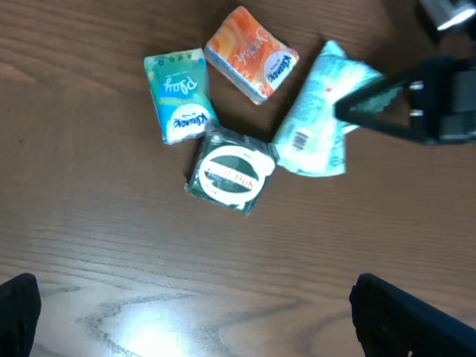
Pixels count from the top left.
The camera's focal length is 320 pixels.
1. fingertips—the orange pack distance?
9.5 inches.
